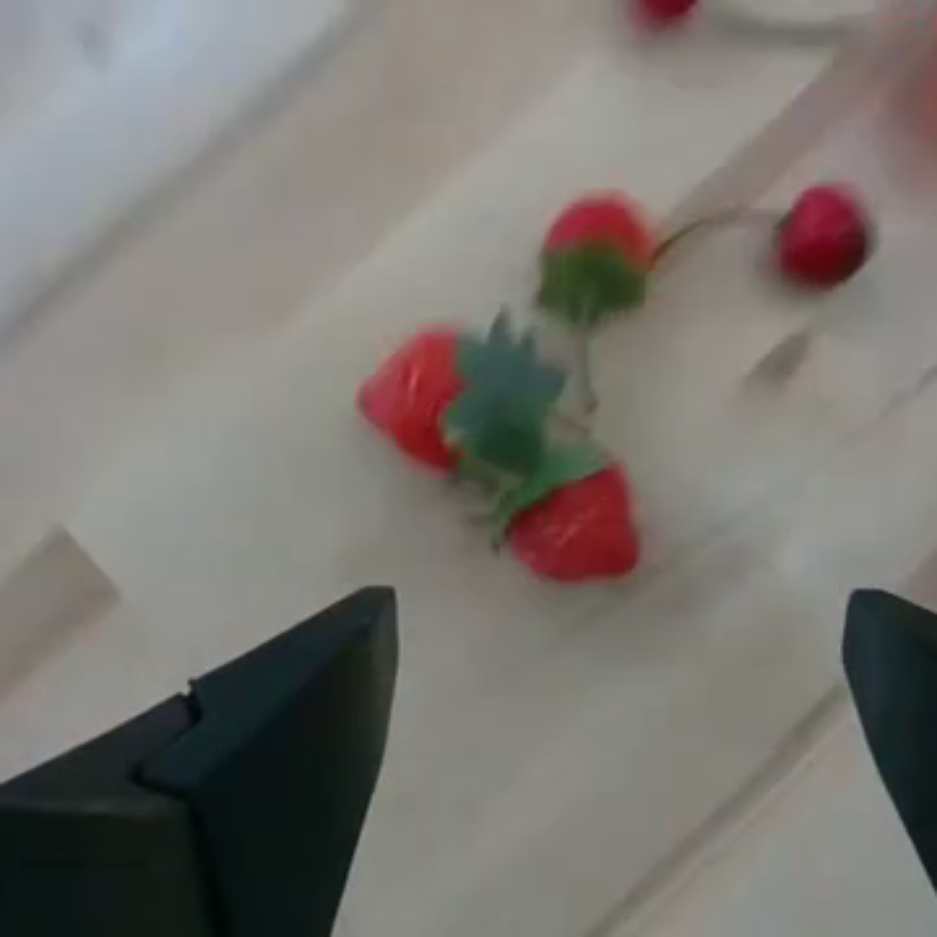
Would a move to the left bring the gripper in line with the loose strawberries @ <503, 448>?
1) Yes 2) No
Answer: 1
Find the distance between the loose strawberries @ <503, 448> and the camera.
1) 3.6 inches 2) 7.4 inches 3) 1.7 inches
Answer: 2
